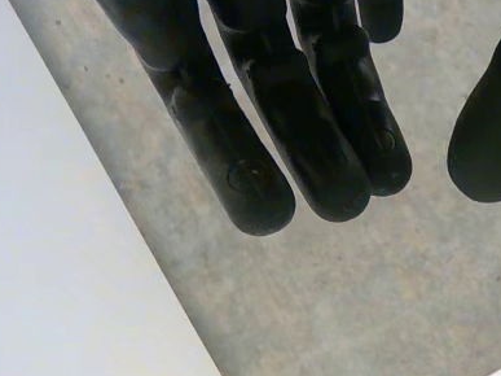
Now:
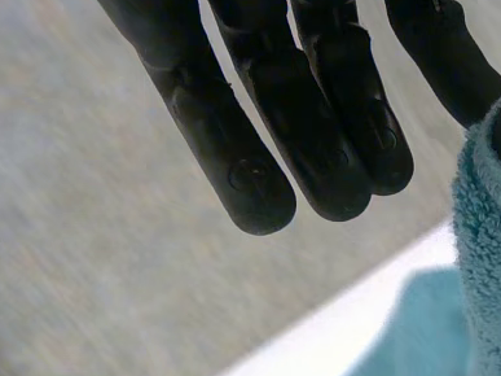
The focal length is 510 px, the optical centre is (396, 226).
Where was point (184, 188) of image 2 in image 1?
[396, 230]
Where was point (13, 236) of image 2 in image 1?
[254, 266]
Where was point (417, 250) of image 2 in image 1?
out of view
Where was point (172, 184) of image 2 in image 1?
[386, 226]
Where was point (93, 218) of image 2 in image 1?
[317, 254]
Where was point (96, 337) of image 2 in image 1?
[311, 364]
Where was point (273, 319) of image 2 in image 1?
[471, 365]
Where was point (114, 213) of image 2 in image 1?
[335, 250]
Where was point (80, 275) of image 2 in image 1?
[303, 305]
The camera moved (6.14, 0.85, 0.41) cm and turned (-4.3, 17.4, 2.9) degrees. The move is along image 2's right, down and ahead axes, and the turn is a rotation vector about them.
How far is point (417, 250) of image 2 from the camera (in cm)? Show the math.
Same point in image 1: out of view, so can't triangulate
Depth by eye ≈ 66.2 cm
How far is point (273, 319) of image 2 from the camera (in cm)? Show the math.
Same point in image 1: (471, 365)
Lens distortion: small
With the camera's turn undone = (471, 365) rotated by (4.3, -17.4, -2.9) degrees = (321, 324)
Parallax in x = 321 − 273 = 48 px
Pixels from centre = 321 − 396 = -75 px
Depth = (focal length × move right − pixels from centre × move ahead) / parallax = (510 × 6.14 − (-75) × 0.41) / 48 = (3131.4 − (-30.75)) / 48 = 3162.15 / 48 = 65.9 cm
